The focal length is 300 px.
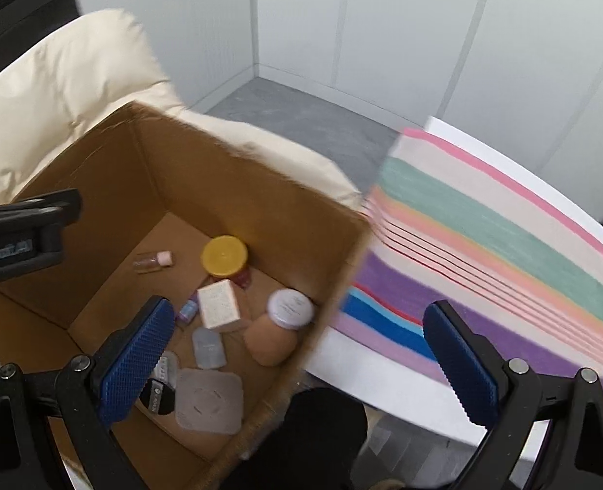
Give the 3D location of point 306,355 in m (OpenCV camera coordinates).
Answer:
(0.003, 0.067, 0.173)

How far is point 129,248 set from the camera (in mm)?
404

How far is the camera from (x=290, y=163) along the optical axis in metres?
0.377

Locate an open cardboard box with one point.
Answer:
[334, 278]

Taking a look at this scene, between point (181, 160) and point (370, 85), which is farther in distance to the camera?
point (370, 85)

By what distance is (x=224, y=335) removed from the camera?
0.371 m

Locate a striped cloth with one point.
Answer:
(489,258)

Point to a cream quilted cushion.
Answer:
(32, 112)

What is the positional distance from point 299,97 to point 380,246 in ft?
3.602

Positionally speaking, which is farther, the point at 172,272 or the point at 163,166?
the point at 172,272

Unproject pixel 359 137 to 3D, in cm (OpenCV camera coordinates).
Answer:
(24.0, -43.6, 114.9)

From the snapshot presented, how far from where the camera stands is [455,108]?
3.062ft

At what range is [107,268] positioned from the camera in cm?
37.3

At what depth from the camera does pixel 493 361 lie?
0.072m

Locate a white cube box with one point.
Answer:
(220,303)

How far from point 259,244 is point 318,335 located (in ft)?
0.634

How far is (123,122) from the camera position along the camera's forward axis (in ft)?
0.904

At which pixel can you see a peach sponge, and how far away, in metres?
[270, 342], 0.358 metres

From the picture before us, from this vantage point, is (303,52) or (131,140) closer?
(131,140)

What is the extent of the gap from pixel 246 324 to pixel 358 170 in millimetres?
841

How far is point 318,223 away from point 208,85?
1.146m

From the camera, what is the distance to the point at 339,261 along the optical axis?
28.3 cm

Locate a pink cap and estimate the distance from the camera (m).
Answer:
(165,259), 0.391 m
